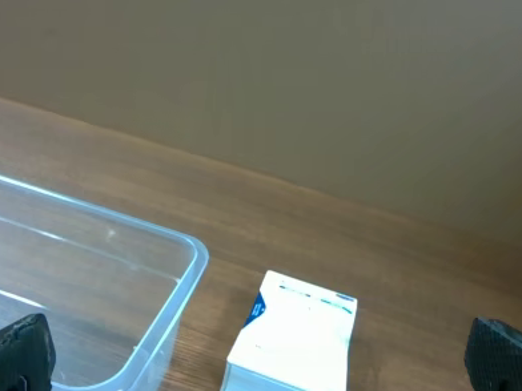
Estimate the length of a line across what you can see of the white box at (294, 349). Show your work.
Actual span: about 7.7 cm
Endpoints: (240, 332), (348, 367)
Apparent span = sqrt((348 - 240)^2 + (367 - 332)^2) = 114 px
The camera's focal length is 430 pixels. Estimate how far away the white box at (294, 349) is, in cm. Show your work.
Distance from the camera = focal length * actual span / apparent span = 430 * 7.7 / 114 = 29.0 cm
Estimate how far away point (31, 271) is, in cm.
35.5
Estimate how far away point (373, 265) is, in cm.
48.7
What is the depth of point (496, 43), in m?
0.512
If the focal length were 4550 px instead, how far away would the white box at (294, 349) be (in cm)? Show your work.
Distance from the camera = focal length * actual span / apparent span = 4550 * 7.7 / 114 = 307.3 cm
